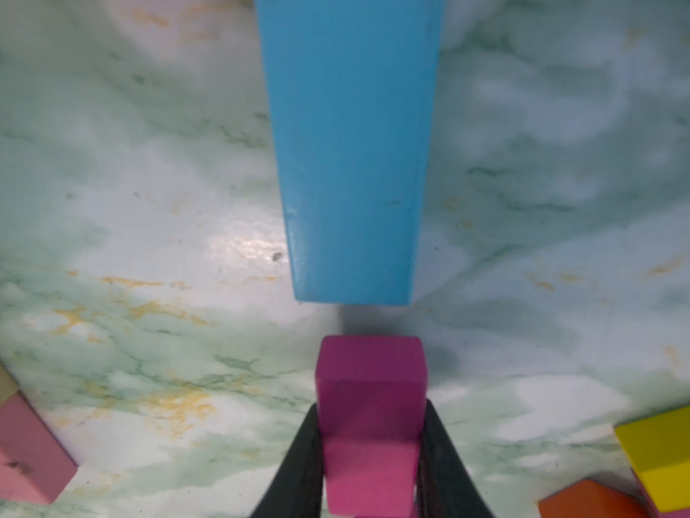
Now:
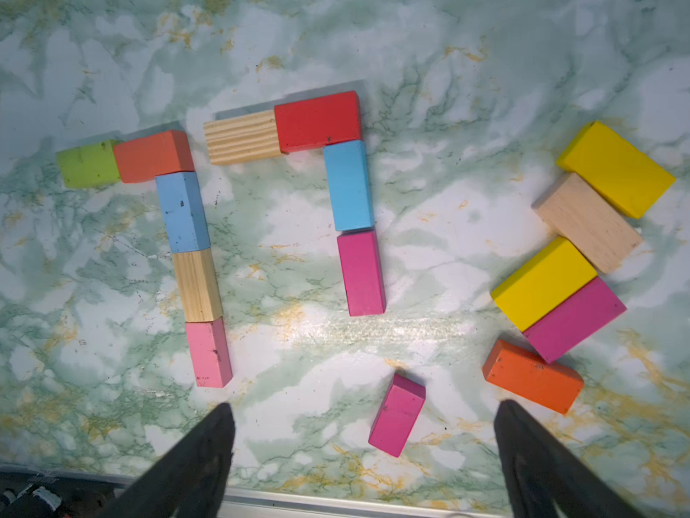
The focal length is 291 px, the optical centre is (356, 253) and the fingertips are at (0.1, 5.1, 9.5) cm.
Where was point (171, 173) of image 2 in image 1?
out of view
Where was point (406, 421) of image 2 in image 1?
out of view
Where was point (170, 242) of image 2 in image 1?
out of view
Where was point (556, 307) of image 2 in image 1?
out of view
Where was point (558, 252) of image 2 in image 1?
out of view
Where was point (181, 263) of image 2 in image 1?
out of view
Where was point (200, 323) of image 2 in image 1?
out of view
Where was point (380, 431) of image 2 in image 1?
out of view
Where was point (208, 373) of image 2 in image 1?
[9, 487]
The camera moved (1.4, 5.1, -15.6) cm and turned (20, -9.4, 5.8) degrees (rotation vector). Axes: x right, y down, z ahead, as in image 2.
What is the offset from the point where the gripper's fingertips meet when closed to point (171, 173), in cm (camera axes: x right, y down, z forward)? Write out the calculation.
In image 1: out of view, so can't triangulate
Estimated depth ≈ 23.5 cm
Right of the camera ≈ -15.1 cm
Down from the camera ≈ -6.0 cm
From the fingertips = (right, down, depth) − fingertips = (-15.1, -6.0, 23.5) − (0.1, 5.1, 9.5) = (-15.2, -11.1, 14.0) cm
Between the fingers? no
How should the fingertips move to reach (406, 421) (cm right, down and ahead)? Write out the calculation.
In image 1: out of view, so can't triangulate
Estimated depth ≈ 23.5 cm
Right of the camera ≈ 4.0 cm
Down from the camera ≈ 12.7 cm
From the fingertips = (right, down, depth) − fingertips = (4.0, 12.7, 23.5) − (0.1, 5.1, 9.5) = (3.9, 7.6, 14.0) cm
Between the fingers? no
